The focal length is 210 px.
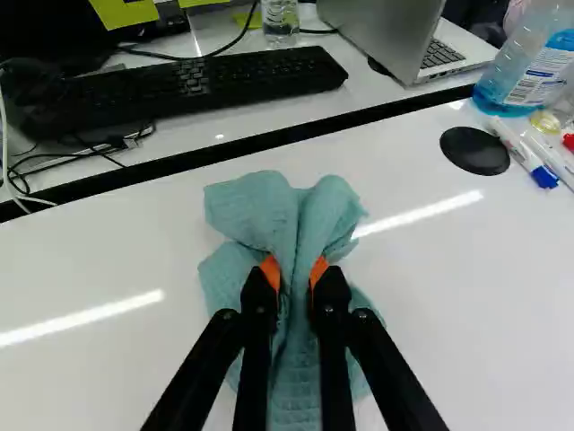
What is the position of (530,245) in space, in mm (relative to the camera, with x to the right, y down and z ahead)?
(251, 23, 221)

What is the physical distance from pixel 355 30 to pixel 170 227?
0.452 meters

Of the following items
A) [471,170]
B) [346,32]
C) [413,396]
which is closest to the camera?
[413,396]

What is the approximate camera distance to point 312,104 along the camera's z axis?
0.323 metres

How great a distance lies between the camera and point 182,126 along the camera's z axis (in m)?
0.300

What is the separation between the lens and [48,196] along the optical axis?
253mm

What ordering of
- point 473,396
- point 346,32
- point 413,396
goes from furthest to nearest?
point 346,32
point 473,396
point 413,396

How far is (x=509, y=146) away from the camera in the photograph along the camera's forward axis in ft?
0.916

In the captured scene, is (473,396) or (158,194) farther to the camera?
(158,194)

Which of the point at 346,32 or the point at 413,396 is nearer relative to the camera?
the point at 413,396

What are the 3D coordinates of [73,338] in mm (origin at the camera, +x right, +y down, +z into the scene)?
(-193, 99, 180)

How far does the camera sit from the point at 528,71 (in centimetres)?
25.7

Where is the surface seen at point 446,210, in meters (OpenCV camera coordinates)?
(0.172, -0.015, 0.242)

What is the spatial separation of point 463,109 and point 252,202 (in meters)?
0.366

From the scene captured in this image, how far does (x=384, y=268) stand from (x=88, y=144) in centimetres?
38.5

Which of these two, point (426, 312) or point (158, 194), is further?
point (158, 194)

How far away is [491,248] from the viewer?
0.722 feet

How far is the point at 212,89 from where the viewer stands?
29.3cm

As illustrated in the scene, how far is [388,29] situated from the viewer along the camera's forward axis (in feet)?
1.042

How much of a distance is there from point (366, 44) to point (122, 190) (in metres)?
0.445

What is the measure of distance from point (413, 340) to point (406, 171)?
0.190 metres

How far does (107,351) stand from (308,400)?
0.564 ft

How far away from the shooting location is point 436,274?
208 millimetres
